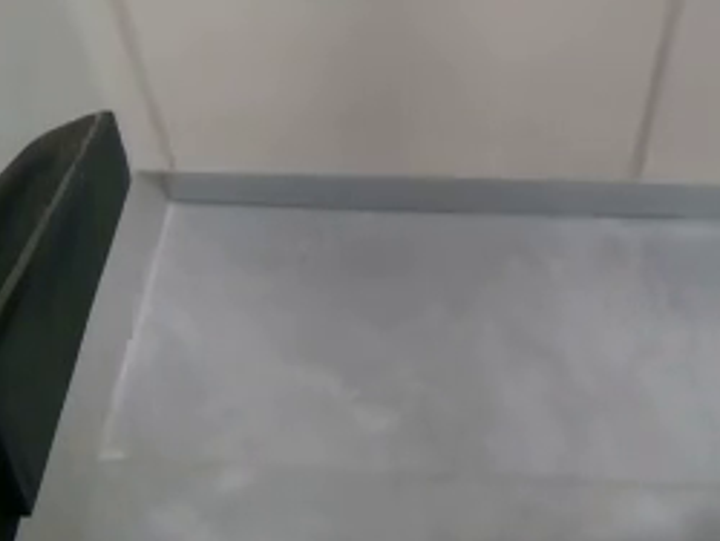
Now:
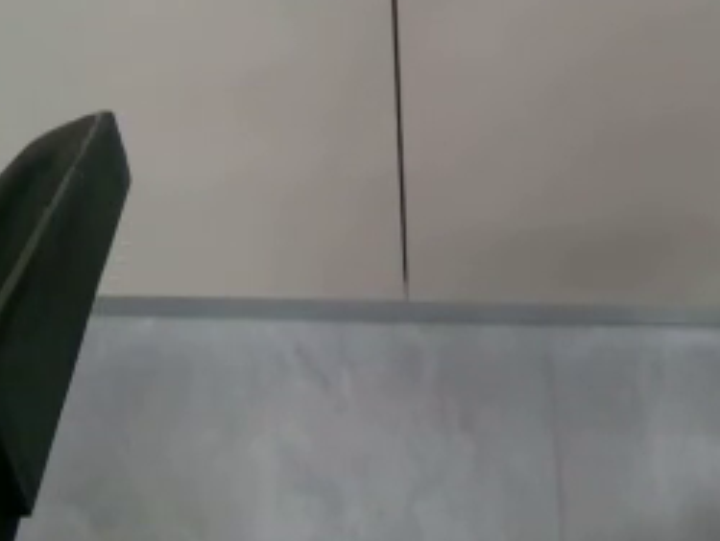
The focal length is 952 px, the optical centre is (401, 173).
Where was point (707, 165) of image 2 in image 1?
out of view
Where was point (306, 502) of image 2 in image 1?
[536, 364]
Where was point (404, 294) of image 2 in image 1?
[636, 177]
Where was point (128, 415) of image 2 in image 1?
[366, 289]
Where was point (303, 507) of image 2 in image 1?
[534, 369]
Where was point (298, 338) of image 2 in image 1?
[509, 229]
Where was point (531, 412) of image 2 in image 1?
out of view
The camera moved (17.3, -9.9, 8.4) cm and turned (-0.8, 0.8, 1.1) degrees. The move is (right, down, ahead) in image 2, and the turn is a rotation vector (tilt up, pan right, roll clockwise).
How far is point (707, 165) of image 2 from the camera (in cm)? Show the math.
Match in image 1: out of view, so can't triangulate
Depth ~ 58.3 cm
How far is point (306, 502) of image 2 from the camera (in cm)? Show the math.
Match in image 1: (536, 364)
Lens distortion: small
With the camera's turn undone = (536, 364) rotated by (0.8, -0.8, -1.1) degrees = (526, 347)
Disparity in x = 526 - 306 = 220 px
Pixels from centre = 526 - 401 = 125 px
Depth = (focal length * move right - pixels from centre * move ahead) / disparity = (952 * 17.3 - 125 * 8.4) / 220 = (16469.6 - 1050) / 220 = 15419.6 / 220 = 70.1 cm
